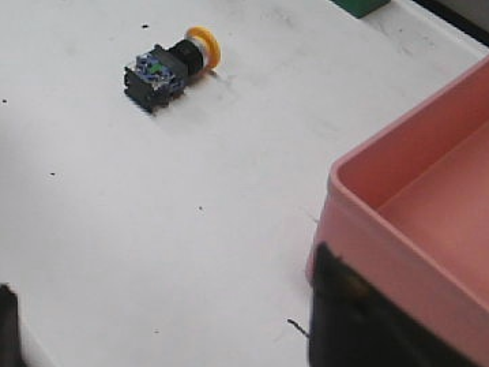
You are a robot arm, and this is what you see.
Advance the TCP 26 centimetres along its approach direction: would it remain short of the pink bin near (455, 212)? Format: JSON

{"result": true}

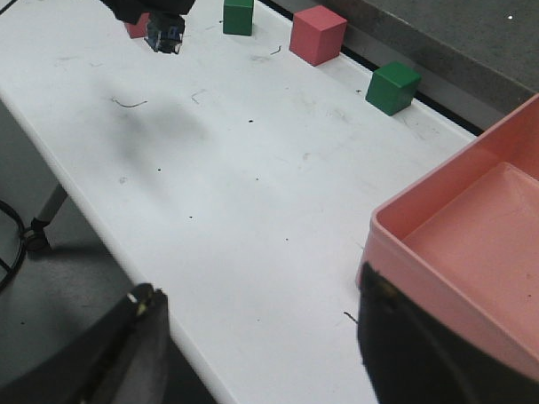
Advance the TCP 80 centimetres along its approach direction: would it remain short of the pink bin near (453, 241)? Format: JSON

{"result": false}

